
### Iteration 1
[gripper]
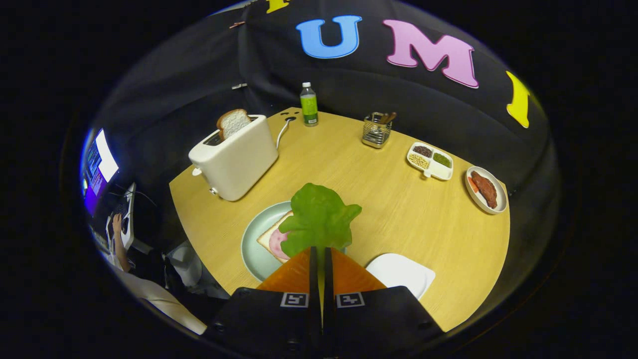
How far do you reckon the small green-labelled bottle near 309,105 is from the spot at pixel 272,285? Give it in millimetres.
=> 633
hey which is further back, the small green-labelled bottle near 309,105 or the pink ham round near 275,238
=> small green-labelled bottle
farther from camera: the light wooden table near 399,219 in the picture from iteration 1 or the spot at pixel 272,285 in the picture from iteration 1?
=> light wooden table near 399,219 in the picture from iteration 1

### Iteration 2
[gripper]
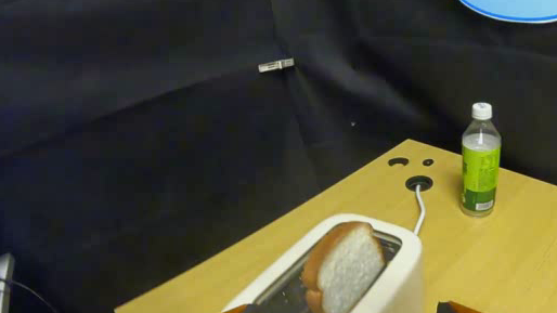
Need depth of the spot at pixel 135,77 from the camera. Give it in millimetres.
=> 827
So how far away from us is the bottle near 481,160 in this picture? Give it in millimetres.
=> 478
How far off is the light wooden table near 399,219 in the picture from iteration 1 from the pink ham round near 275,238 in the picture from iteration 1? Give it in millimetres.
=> 251

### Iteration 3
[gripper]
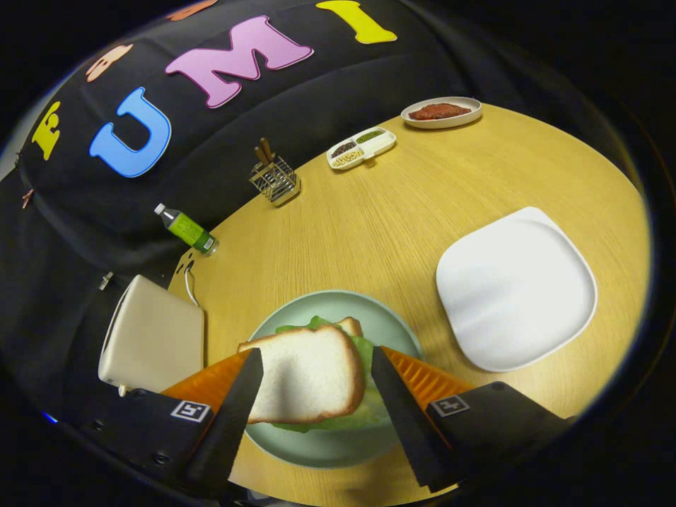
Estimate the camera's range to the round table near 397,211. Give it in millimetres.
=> 290
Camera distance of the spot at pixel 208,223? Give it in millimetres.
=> 736
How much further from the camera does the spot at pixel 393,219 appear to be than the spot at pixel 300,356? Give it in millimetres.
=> 113
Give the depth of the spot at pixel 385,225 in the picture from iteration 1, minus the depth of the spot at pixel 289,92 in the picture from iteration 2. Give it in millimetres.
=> -779
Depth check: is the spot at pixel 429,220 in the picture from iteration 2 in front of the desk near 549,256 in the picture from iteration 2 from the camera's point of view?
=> No
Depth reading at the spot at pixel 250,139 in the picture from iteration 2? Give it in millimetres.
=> 1047
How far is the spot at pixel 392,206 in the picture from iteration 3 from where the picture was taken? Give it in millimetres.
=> 300
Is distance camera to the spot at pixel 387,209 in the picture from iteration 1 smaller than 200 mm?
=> No
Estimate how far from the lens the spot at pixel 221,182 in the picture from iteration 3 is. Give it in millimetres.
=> 634
